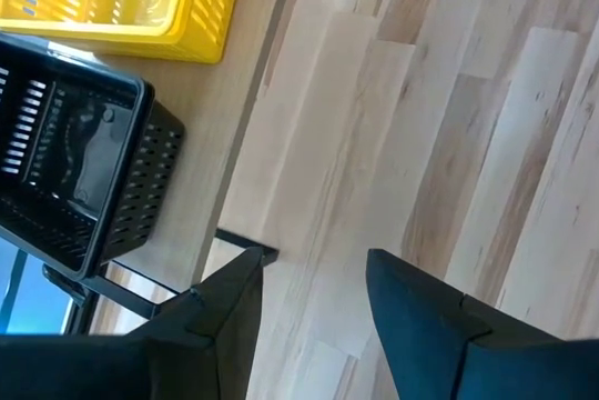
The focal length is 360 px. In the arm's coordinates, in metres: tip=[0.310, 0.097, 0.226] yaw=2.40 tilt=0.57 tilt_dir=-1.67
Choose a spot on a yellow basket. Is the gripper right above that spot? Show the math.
Yellow basket: at (173, 29)
Going straight down, the gripper lands at: (394, 248)
Error right in the picture ~ -0.087 m
Error up in the picture ~ 0.114 m
Picture right, in the arm's axes = (cos(yaw), sin(yaw)) = (cos(2.40), sin(2.40)) = (-0.737, 0.675)
Picture up, in the arm's axes = (-sin(yaw), cos(yaw)) = (-0.675, -0.737)
Move = error right * picture right + error up * picture up = -0.087 * (-0.737, 0.675) + 0.114 * (-0.675, -0.737) = (-0.013, -0.143) m
Target = tip + move = (0.310, 0.097) + (-0.013, -0.143) = (0.297, -0.046) m
Length of the move = sqrt((-0.013)**2 + (-0.143)**2) = 0.144 m
Lined up (within 0.02 m)? 0.144 >= 0.02, so no
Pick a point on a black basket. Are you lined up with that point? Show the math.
Black basket: at (60, 146)
Going straight down, the gripper lands at: (394, 248)
Error right in the picture ~ -0.240 m
Error up in the picture ~ 0.081 m
Picture right, in the arm's axes = (cos(yaw), sin(yaw)) = (cos(2.40), sin(2.40)) = (-0.737, 0.675)
Picture up, in the arm's axes = (-sin(yaw), cos(yaw)) = (-0.675, -0.737)
Move = error right * picture right + error up * picture up = -0.240 * (-0.737, 0.675) + 0.081 * (-0.675, -0.737) = (0.122, -0.222) m
Target = tip + move = (0.310, 0.097) + (0.122, -0.222) = (0.432, -0.125) m
Length of the move = sqrt(0.122**2 + (-0.222)**2) = 0.253 m
Lined up (within 0.02 m)? 0.253 >= 0.02, so no
